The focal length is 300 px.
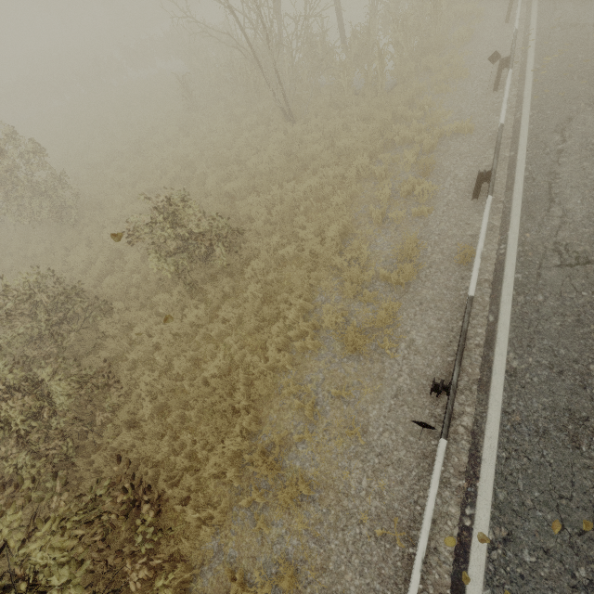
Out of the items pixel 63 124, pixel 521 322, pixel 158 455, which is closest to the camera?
pixel 521 322

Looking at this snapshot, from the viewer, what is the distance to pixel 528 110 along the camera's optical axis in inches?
324

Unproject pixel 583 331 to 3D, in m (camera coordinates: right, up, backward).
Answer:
(4.71, -0.57, -4.88)

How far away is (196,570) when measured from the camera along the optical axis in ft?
15.5

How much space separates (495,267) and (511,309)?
106 centimetres

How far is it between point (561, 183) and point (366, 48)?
34.1ft

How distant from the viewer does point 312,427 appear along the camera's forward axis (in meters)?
5.46

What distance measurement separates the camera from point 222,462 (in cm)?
543

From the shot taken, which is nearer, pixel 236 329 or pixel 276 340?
pixel 276 340

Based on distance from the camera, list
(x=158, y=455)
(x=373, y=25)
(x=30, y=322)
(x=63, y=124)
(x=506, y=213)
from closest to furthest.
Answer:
(x=158, y=455), (x=506, y=213), (x=30, y=322), (x=373, y=25), (x=63, y=124)

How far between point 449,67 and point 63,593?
50.2 ft

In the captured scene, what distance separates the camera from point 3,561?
18.3 feet

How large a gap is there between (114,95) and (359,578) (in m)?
28.3

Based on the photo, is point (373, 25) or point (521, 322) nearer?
point (521, 322)

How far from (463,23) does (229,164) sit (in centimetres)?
1168

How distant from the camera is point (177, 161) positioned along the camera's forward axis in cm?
1206

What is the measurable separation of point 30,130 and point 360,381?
3079 centimetres

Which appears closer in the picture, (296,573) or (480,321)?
(296,573)

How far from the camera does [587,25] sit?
954 cm

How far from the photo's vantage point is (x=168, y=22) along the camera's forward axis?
33219 millimetres

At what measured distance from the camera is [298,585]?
4.11 m

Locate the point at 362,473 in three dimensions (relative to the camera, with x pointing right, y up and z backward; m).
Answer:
(1.07, -2.89, -4.86)

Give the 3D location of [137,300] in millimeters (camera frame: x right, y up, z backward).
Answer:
(-4761, -97, -8883)
